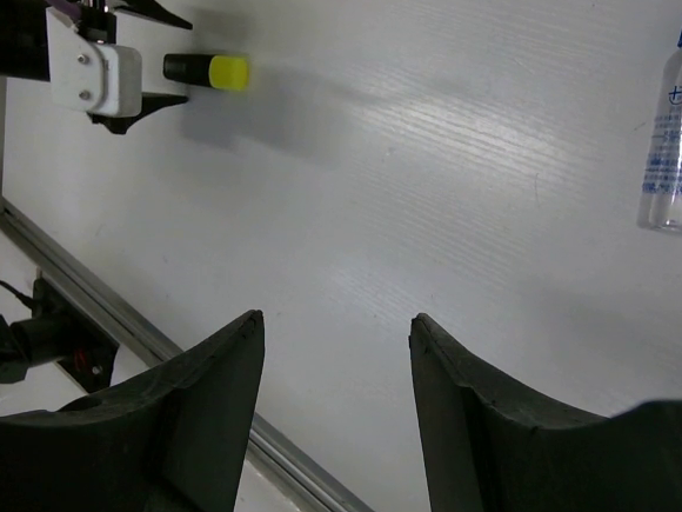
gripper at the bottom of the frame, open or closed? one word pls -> Open
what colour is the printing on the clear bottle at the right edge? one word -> Blue
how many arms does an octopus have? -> An octopus has eight arms.
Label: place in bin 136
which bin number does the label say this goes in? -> Bin 136
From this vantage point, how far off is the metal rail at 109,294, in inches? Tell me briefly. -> In this image, the depth of the metal rail at 109,294 is roughly 22.5 inches.
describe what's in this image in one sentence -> Two black gripper fingers face a pale surface with a clear printed bottle at the right, a small black and yellow object near another gripper at the top left, and a metal rail at the lower left.
